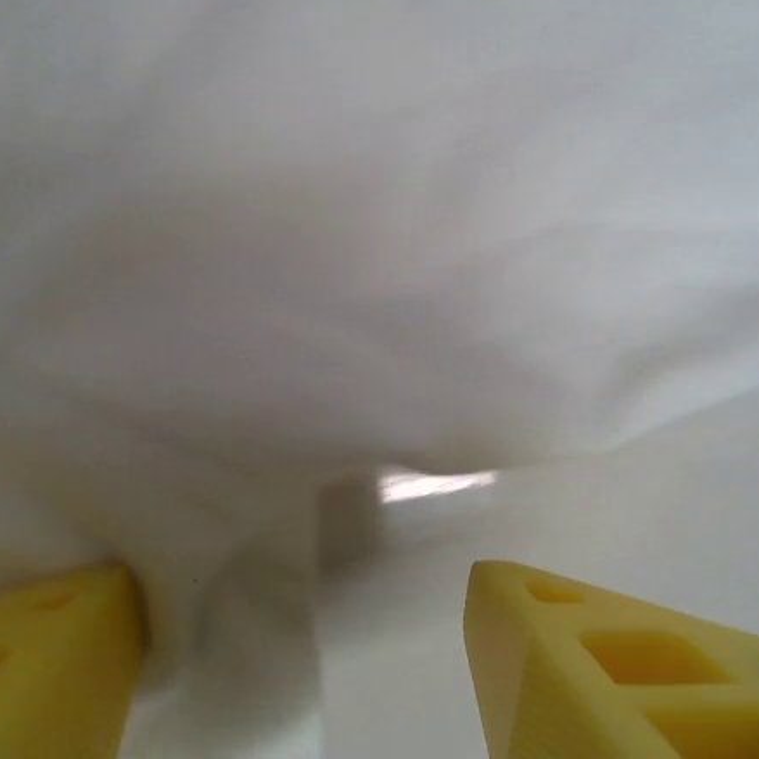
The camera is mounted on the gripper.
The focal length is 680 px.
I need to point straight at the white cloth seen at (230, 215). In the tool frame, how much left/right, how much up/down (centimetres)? 0.9 cm to the left; 4.9 cm up
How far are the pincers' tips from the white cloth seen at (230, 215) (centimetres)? 5.2 cm
